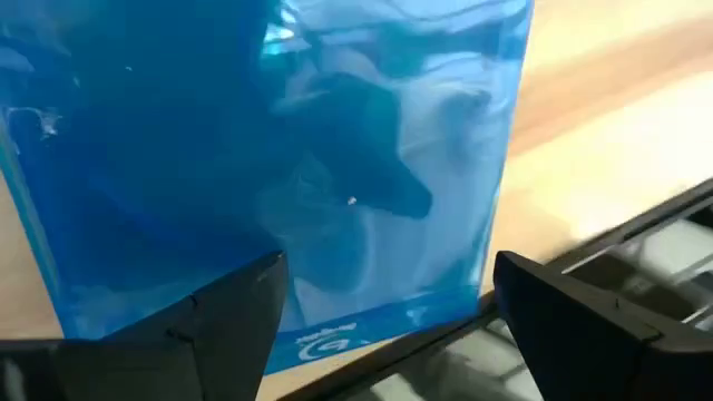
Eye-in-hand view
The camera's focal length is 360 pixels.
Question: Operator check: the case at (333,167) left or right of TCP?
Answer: Left

